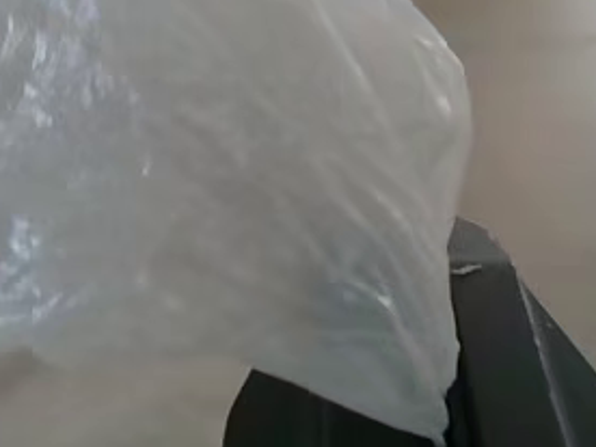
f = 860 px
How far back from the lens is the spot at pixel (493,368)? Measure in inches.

2.6

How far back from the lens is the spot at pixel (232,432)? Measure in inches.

2.5

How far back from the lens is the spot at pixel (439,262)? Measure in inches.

2.8

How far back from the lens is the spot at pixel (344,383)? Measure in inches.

2.5

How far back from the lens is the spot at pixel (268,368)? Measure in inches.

2.6

